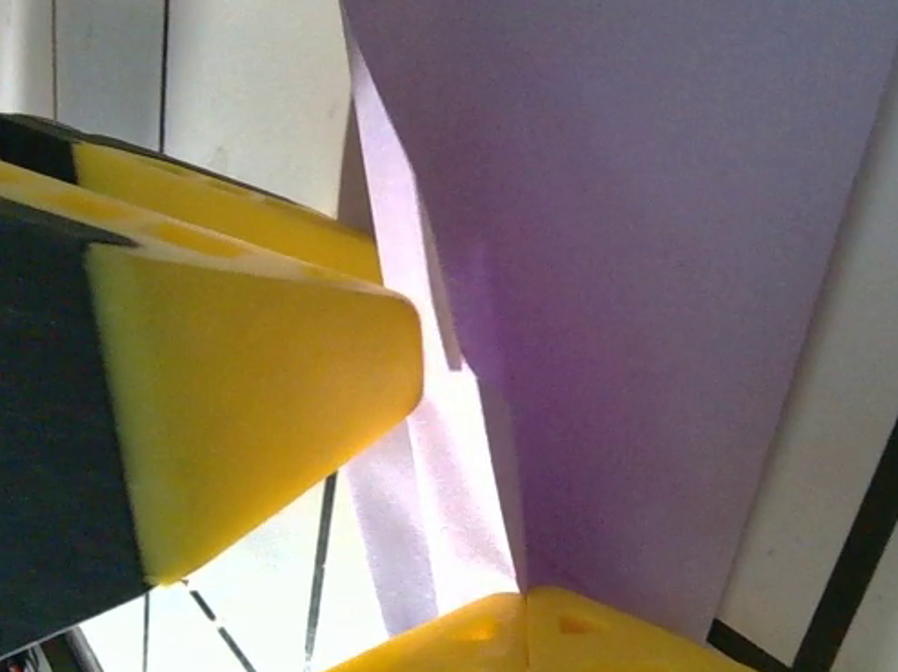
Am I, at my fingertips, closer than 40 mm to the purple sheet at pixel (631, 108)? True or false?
false
